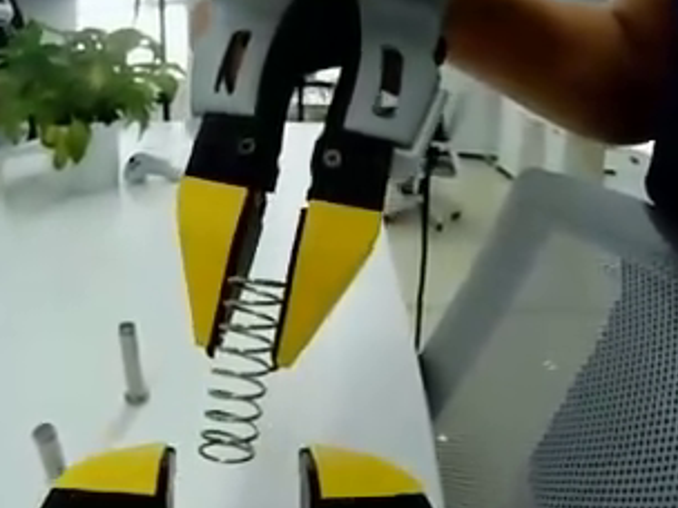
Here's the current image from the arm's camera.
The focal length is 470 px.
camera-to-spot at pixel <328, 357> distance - 35.3 cm.
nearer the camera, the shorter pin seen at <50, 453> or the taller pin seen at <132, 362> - The shorter pin.
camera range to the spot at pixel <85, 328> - 35.0 cm.
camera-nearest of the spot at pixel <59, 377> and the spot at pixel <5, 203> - The spot at pixel <59, 377>.
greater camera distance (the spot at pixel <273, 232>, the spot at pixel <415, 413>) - The spot at pixel <273, 232>.
